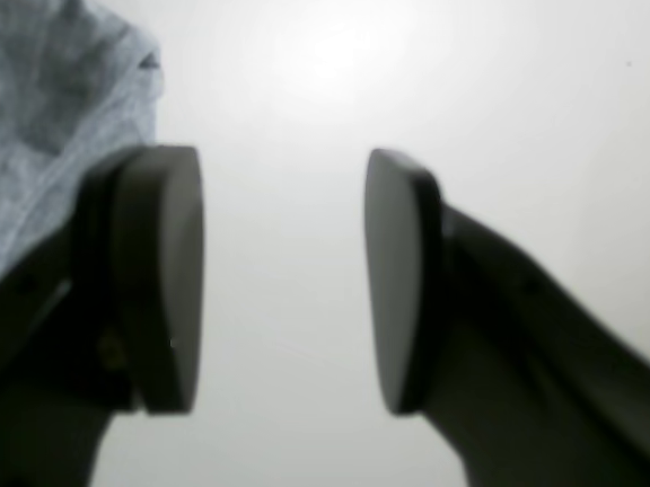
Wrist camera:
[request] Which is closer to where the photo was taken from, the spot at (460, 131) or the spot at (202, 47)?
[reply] spot at (202, 47)
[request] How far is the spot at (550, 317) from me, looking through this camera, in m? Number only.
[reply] 0.076
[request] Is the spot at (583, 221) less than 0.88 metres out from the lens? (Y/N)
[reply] Y
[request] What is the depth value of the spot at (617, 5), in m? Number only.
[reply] 0.463
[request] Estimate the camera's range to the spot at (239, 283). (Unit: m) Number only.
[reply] 0.273
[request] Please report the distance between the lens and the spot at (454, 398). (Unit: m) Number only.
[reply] 0.092
